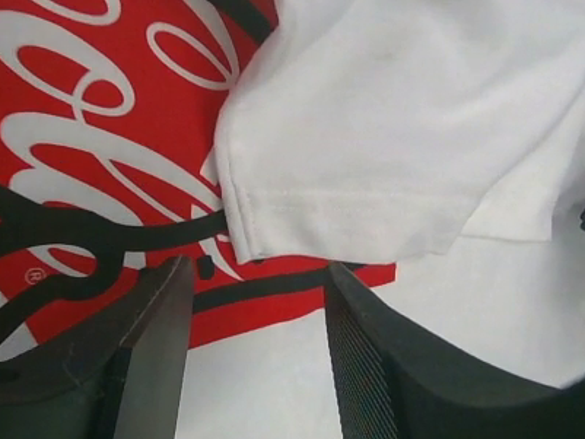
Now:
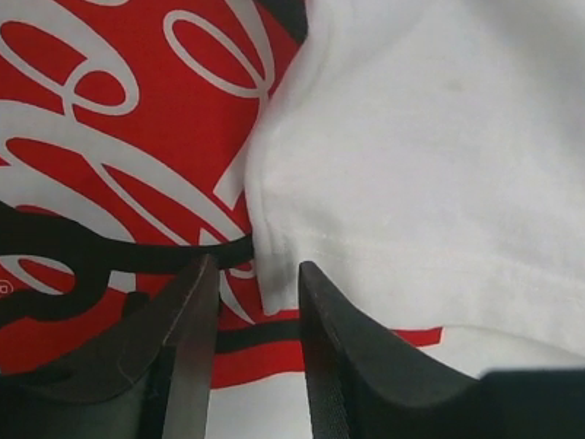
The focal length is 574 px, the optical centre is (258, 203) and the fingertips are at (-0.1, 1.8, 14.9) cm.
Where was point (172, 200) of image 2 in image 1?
[168, 184]
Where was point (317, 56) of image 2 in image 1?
[281, 45]
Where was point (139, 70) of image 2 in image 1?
[132, 76]
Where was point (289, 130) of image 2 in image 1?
[255, 113]
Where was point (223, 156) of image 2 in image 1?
[205, 141]
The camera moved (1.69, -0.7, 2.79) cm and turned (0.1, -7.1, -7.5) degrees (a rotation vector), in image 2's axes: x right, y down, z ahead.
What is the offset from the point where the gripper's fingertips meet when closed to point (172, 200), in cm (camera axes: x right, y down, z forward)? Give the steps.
In image 1: (168, 184)
Lens distortion: small
Without the rotation = (168, 184) rotated by (-0.1, 7.1, 7.5) degrees = (243, 178)
Parallax in x = 243 - 172 = 71 px
Pixels from centre = 243 - 258 = -15 px
Depth = (focal length × move right - pixels from centre × move ahead) / parallax = (574 × 1.69 - (-15) × 2.79) / 71 = (970.06 - (-41.85)) / 71 = 1011.91 / 71 = 14.3 cm
Right of the camera = (x - centre x) × depth / focal length = (172 - 258) × 14.3 / 574 = -2.1 cm
Down from the camera = (y - centre y) × depth / focal length = (200 - 203) × 14.3 / 574 = -0.1 cm
From the fingertips = (right, down, depth) - fingertips = (-2.1, -0.1, 14.3) - (-0.1, 1.8, 14.9) = (-2.0, -1.9, -0.6) cm
Between the fingers? maybe
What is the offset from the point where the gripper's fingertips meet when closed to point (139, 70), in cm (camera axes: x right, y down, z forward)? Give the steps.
In image 1: (132, 76)
Lens distortion: small
Without the rotation = (132, 76) rotated by (-0.1, 7.1, 7.5) degrees = (222, 69)
Parallax in x = 222 - 139 = 83 px
Pixels from centre = 222 - 258 = -36 px
Depth = (focal length × move right - pixels from centre × move ahead) / parallax = (574 × 1.69 - (-36) × 2.79) / 83 = (970.06 - (-100.44)) / 83 = 1070.5 / 83 = 12.9 cm
Right of the camera = (x - centre x) × depth / focal length = (139 - 258) × 12.9 / 574 = -2.7 cm
Down from the camera = (y - centre y) × depth / focal length = (70 - 203) × 12.9 / 574 = -3.0 cm
From the fingertips = (right, down, depth) - fingertips = (-2.7, -3.0, 12.9) - (-0.1, 1.8, 14.9) = (-2.6, -4.8, -2.0) cm
Between the fingers? no
